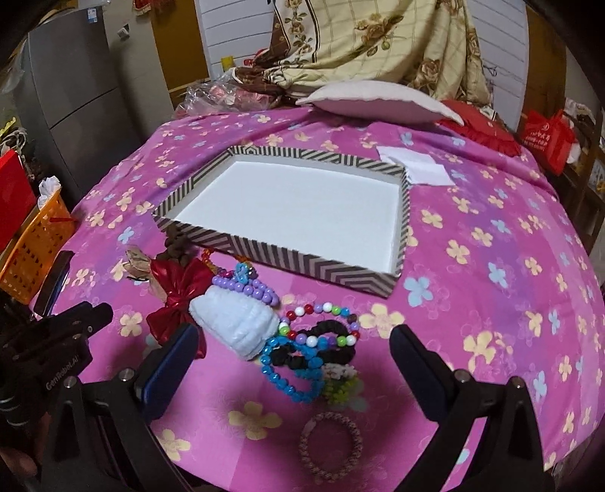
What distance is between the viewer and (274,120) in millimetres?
603

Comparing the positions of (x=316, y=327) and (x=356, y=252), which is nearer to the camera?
(x=316, y=327)

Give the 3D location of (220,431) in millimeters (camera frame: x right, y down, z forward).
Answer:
(-64, 154, 158)

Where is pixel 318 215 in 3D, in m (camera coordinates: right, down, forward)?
(0.037, -0.059, 0.311)

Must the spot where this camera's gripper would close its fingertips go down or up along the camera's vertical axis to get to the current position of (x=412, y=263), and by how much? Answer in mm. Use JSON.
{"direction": "up", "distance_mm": 31}

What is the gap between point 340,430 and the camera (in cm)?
15.3

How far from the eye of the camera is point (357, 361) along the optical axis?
191mm

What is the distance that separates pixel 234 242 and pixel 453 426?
0.24 meters

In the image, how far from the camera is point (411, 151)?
0.41 m

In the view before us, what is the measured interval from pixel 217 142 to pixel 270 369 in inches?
22.24

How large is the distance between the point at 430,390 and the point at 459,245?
271mm

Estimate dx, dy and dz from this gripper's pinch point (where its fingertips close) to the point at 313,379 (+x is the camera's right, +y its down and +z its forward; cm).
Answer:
(1.6, 5.8, 3.6)

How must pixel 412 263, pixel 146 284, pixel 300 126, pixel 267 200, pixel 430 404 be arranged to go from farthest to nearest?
pixel 300 126, pixel 267 200, pixel 146 284, pixel 412 263, pixel 430 404

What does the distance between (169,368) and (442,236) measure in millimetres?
329

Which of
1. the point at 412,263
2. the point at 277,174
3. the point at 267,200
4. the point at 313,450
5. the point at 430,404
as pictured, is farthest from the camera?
the point at 277,174

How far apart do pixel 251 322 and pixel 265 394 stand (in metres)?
0.07

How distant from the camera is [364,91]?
436 mm

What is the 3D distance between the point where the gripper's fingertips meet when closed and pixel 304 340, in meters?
0.06

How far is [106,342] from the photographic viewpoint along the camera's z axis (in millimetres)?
216

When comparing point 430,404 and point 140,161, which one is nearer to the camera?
point 430,404

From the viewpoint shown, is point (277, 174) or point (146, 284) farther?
point (277, 174)

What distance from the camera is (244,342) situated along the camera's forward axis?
182mm

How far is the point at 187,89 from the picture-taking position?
0.68m

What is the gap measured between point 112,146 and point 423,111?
1.53 meters

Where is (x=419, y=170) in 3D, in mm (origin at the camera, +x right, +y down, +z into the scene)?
(234, -164, 358)

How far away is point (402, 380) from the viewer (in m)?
0.17

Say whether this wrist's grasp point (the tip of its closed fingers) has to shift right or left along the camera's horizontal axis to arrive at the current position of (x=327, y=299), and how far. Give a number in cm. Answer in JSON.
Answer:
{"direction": "right", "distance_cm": 3.5}
